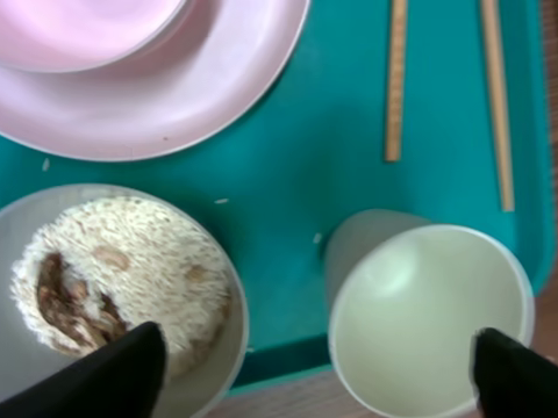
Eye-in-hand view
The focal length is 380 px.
To drag the plate located at x=129, y=110 away from the centre of the photo, which way should it be pulled, left or right? Return JSON. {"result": "left"}
To move the white cup farther from the frame's centre, would a right or left pan of the camera help? Return JSON. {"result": "left"}
